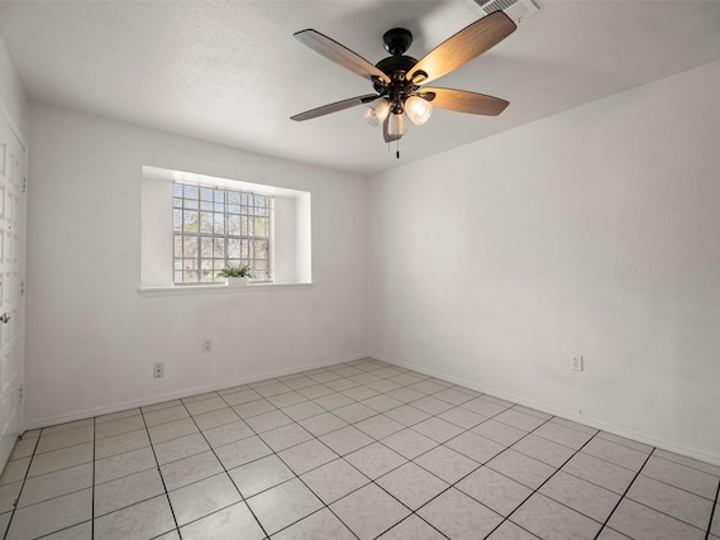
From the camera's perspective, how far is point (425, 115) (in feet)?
5.97

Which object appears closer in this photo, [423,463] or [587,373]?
[423,463]

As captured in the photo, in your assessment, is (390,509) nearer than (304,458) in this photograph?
Yes

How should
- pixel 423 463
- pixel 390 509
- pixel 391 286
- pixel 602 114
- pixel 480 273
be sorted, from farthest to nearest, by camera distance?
pixel 391 286, pixel 480 273, pixel 602 114, pixel 423 463, pixel 390 509

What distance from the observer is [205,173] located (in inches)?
135

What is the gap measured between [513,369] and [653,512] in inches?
57.9

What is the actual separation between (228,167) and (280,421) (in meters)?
2.55

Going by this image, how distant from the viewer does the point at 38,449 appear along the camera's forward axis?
2301 mm

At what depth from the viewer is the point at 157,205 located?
3573 millimetres

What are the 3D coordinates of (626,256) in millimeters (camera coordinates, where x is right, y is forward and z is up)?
(1963, 2533, 102)

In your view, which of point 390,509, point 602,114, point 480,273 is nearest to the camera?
point 390,509

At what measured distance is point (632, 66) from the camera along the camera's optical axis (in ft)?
7.25

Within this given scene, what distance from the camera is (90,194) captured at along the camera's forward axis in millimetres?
2818

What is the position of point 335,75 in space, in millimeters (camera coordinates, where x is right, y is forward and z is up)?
(-158, 2237, 1276)

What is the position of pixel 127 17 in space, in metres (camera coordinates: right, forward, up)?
(-1.20, 1.74, 1.30)

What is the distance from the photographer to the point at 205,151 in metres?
3.42

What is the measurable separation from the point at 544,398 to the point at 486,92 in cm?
254

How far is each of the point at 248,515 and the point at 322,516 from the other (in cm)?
37

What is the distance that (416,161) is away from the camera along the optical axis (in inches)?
161

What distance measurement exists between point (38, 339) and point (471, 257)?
12.5 feet

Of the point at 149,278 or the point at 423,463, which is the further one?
the point at 149,278

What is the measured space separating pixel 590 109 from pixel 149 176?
4031mm

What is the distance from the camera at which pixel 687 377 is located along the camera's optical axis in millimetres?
2283
